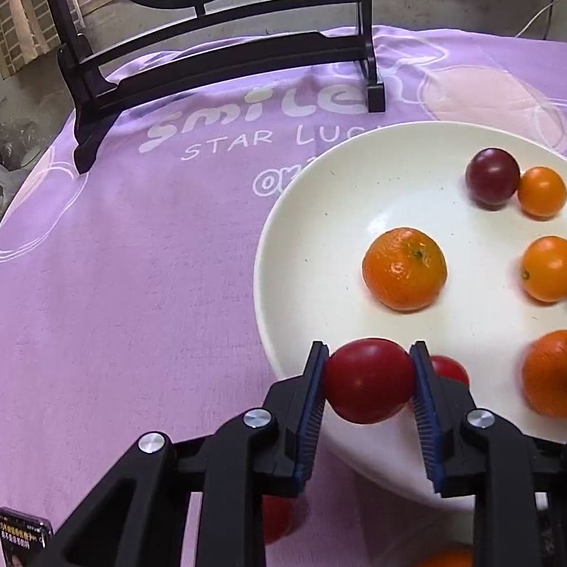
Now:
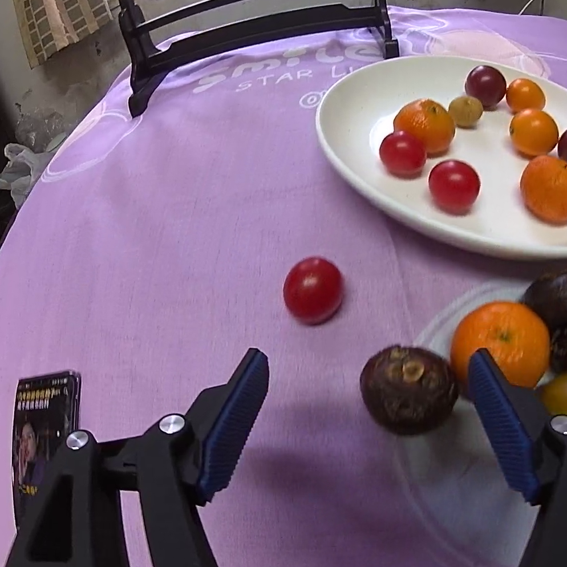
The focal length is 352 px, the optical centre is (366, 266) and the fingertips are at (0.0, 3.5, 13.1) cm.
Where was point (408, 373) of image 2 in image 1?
out of view
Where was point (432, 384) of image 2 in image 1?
out of view
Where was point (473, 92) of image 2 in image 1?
[478, 184]
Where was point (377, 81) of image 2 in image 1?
[350, 168]
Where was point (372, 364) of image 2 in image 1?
out of view
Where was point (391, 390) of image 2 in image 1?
out of view
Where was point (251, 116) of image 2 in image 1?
[194, 204]
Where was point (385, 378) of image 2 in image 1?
out of view
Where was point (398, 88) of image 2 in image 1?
[377, 174]
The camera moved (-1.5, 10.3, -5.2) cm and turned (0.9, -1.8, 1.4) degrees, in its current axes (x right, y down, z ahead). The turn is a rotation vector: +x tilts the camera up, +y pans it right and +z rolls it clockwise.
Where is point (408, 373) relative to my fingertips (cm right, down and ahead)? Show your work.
Same point in image 1: out of view, so can't triangulate
Depth by eye ~ 14.1 cm
Right of the camera ~ 1.7 cm
Down from the camera ~ 4.5 cm
From the fingertips = (right, down, depth) - fingertips = (1.7, 4.5, 14.1) - (0.0, 3.5, 13.1) = (1.7, 1.0, 1.0) cm
Is that point where the fingertips would close? maybe
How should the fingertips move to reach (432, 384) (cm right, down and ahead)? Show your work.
Same point in image 1: out of view, so can't triangulate
Depth by eye ~ 13.8 cm
Right of the camera ~ 2.7 cm
Down from the camera ~ 4.9 cm
From the fingertips = (right, down, depth) - fingertips = (2.7, 4.9, 13.8) - (0.0, 3.5, 13.1) = (2.7, 1.4, 0.7) cm
Is that point where the fingertips would close? maybe
